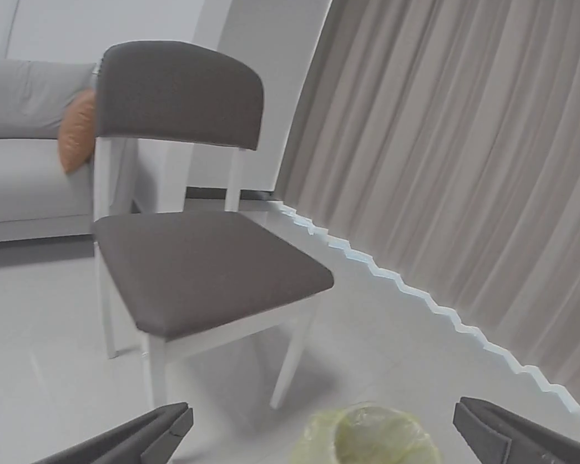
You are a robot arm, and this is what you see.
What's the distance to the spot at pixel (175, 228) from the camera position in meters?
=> About 0.561 m.
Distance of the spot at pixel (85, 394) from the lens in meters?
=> About 0.571 m.
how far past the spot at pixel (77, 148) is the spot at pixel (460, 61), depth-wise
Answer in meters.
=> About 0.501 m.
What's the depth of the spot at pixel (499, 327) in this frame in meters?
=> About 1.233 m.
